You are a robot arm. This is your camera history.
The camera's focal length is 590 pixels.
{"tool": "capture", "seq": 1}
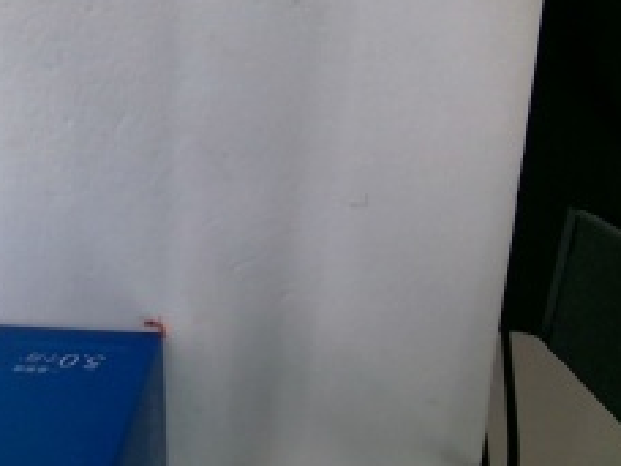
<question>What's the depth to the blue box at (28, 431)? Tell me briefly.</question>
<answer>It's about 18.0 cm away.</answer>
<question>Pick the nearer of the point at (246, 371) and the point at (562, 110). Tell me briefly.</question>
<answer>The point at (246, 371) is closer to the camera.</answer>
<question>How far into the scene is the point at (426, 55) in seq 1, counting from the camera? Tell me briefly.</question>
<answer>22.9 cm from the camera.</answer>
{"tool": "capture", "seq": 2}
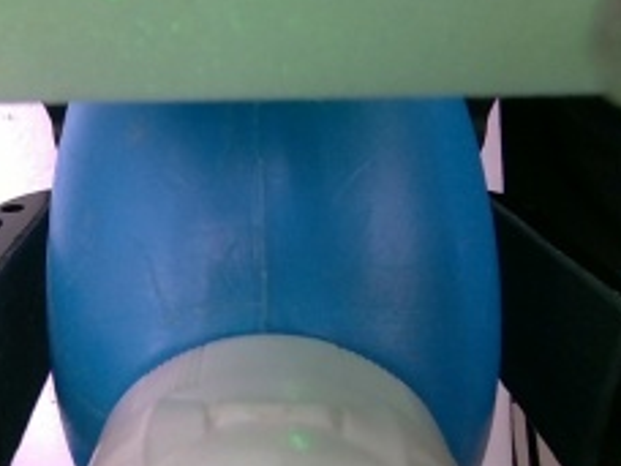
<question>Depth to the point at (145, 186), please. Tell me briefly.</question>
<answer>It's 6.9 cm away.</answer>
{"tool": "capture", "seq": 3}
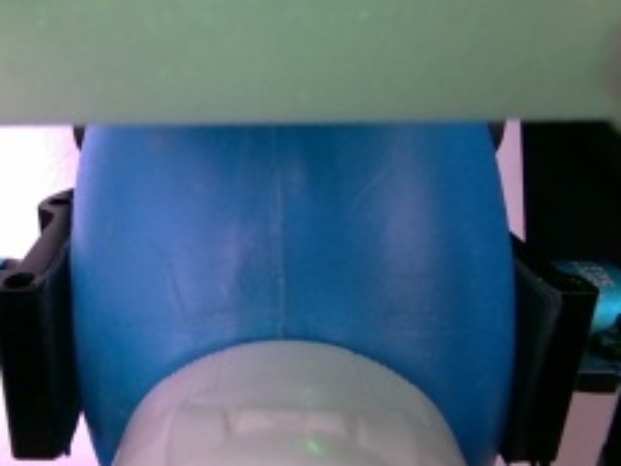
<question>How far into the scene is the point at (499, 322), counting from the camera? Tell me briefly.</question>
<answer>Maybe 8.2 cm.</answer>
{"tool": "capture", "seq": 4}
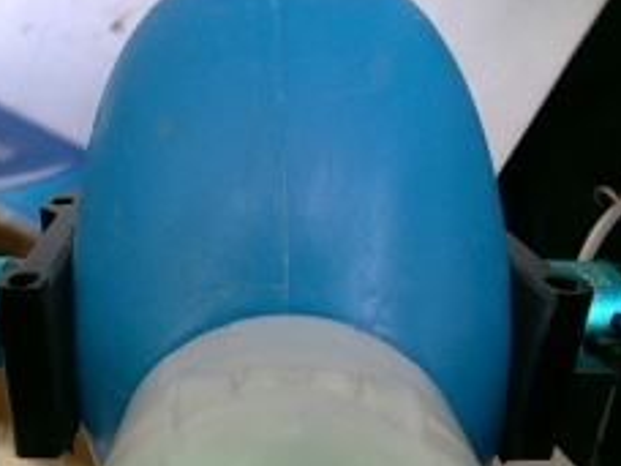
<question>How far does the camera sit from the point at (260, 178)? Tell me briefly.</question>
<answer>I'd estimate 7.7 cm.</answer>
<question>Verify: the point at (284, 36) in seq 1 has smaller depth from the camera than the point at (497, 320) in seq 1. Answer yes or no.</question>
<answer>Yes</answer>
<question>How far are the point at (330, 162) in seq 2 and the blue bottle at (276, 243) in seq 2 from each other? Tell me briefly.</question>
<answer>The distance is about 1.1 cm.</answer>
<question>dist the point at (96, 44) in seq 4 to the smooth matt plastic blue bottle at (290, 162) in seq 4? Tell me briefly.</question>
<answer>Looks like 32.0 cm.</answer>
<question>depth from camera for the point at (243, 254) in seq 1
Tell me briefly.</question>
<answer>24.5 cm.</answer>
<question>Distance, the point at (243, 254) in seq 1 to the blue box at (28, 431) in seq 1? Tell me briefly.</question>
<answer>Just about 10.6 cm.</answer>
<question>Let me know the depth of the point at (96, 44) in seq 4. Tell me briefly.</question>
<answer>34.9 cm.</answer>
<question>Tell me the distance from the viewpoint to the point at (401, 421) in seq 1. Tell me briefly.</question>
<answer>Its depth is about 27.2 cm.</answer>
